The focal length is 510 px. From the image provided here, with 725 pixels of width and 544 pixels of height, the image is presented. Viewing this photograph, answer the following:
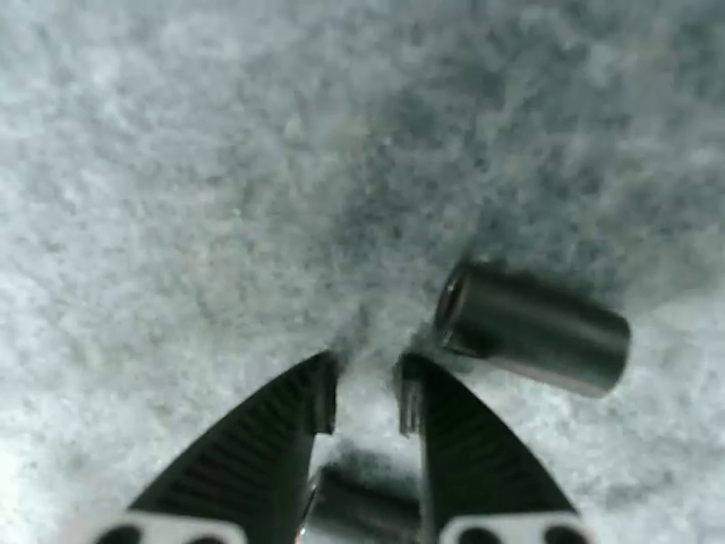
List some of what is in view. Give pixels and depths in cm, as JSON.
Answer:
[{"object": "dark sleeve", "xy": [532, 326], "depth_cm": 11.4}]

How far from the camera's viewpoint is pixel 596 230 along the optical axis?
0.12 m

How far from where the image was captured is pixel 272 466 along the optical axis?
0.296 feet

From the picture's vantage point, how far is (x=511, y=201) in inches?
4.59

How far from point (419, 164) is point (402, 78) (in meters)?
0.02

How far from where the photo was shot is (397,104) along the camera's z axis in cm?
11.0

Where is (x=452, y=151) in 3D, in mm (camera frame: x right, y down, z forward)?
(17, -27, 113)

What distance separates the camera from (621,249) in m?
0.12

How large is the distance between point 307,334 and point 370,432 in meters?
0.04

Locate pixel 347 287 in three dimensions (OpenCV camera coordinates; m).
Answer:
(-0.008, 0.004, 0.131)

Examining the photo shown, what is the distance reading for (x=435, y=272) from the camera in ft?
0.41

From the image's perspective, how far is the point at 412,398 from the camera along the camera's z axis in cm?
11.4

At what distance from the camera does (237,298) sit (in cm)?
13.6

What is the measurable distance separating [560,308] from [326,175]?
0.06m

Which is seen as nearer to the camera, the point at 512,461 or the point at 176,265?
the point at 512,461

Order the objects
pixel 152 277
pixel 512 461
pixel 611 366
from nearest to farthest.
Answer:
pixel 512 461 < pixel 611 366 < pixel 152 277

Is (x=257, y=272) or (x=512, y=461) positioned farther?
(x=257, y=272)

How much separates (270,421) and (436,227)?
0.06m
